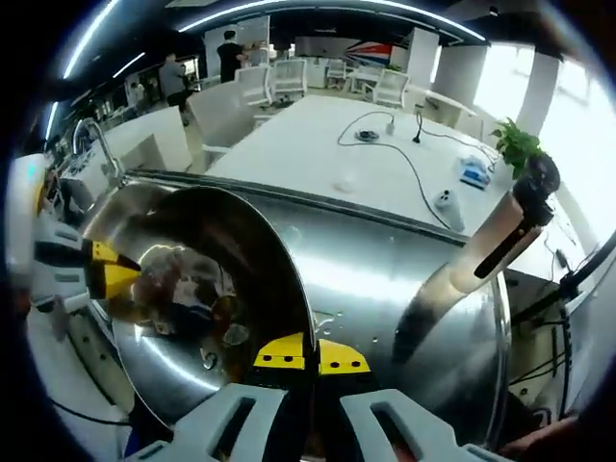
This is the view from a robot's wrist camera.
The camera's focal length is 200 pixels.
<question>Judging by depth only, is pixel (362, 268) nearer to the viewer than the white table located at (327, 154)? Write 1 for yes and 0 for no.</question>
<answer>1</answer>
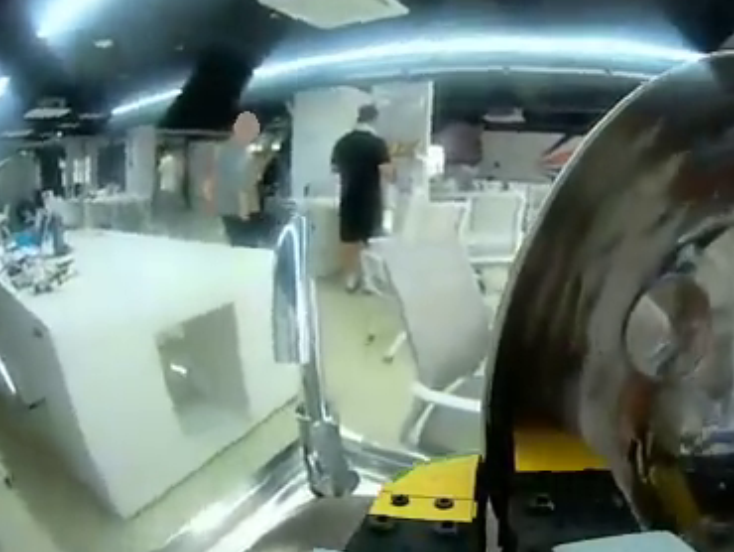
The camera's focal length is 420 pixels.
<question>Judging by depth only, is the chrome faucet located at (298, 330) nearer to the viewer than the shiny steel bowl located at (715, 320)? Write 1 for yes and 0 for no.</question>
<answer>0</answer>
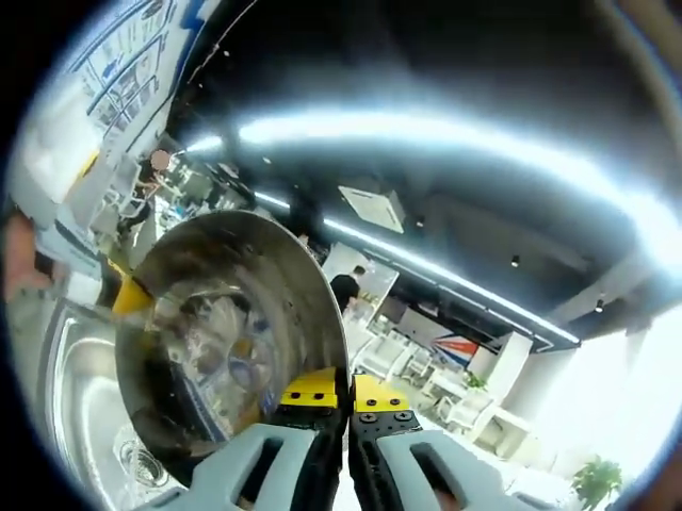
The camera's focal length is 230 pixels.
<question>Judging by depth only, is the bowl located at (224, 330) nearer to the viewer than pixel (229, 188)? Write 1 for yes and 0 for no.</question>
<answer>1</answer>
